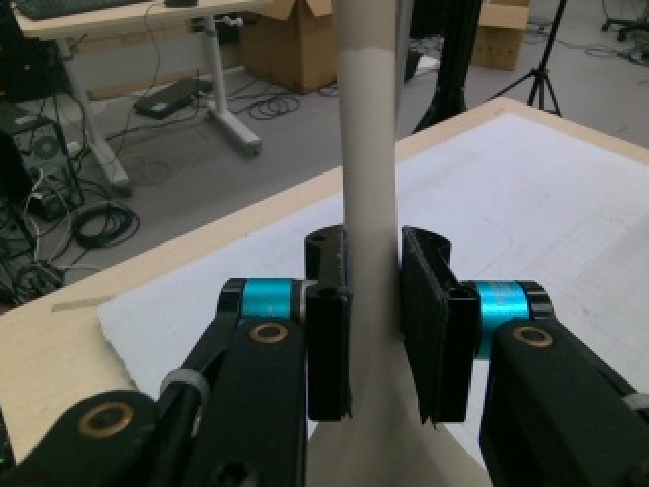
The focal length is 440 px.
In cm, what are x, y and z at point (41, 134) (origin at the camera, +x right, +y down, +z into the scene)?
(-93.4, -35.9, 145.8)

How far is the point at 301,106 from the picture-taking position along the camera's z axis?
2340mm

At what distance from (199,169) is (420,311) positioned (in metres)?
1.898

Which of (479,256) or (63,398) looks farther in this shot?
(479,256)

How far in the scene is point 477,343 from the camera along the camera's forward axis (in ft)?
0.258

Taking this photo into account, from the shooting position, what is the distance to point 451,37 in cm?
156.1

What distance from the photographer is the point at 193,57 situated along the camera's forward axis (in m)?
1.978

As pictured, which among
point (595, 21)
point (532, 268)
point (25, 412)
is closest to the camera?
point (25, 412)

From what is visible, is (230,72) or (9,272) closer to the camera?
(9,272)

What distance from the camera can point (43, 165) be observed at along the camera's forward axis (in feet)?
4.903

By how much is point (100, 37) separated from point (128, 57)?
123 mm

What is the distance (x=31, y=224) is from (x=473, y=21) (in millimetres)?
1693

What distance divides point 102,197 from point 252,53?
1.352 m

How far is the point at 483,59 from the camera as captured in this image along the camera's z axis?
277.6 centimetres

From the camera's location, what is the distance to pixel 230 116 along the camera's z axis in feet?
6.833

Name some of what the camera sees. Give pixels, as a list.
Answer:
- pale wooden handle (368, 153)

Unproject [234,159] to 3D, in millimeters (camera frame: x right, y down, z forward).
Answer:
(-394, -369, 1935)

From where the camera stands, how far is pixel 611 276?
1.686ft
